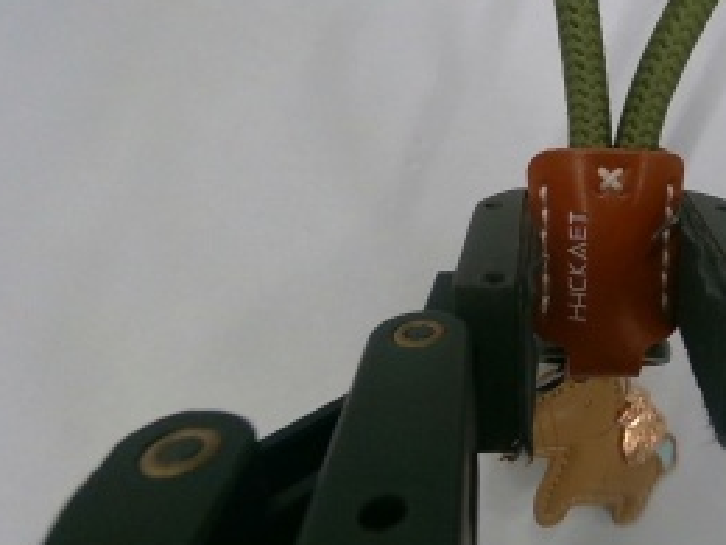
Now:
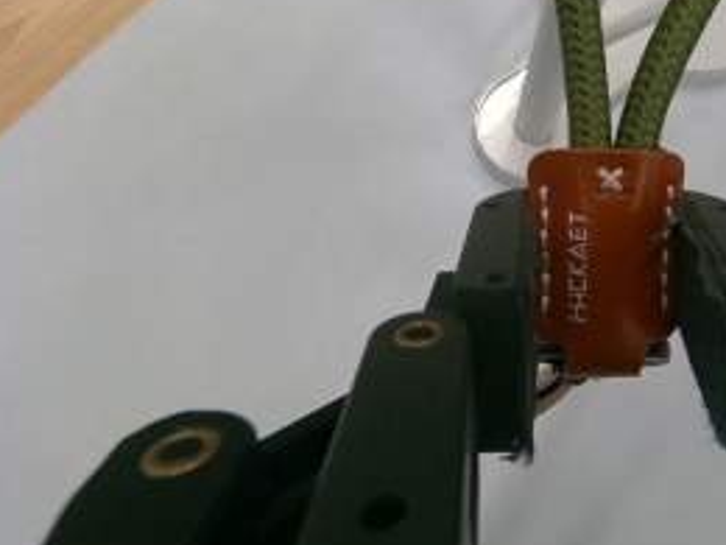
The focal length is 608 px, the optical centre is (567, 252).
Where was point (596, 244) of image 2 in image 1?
moved
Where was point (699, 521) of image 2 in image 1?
hidden
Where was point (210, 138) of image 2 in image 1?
out of view
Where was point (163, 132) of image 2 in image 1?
out of view
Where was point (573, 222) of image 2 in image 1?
moved
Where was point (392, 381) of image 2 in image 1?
on the gripper
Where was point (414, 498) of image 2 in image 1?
on the gripper
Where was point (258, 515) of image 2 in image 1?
on the gripper
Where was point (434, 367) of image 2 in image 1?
on the gripper
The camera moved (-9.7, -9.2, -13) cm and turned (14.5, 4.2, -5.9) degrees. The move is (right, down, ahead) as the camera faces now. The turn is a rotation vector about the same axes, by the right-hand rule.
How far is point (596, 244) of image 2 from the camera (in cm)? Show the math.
Match in image 1: it moved, so can't triangulate
Estimated depth ≈ 9.2 cm
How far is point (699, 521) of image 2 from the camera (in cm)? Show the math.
Match in image 1: hidden, so can't triangulate
Estimated depth ≈ 28.7 cm
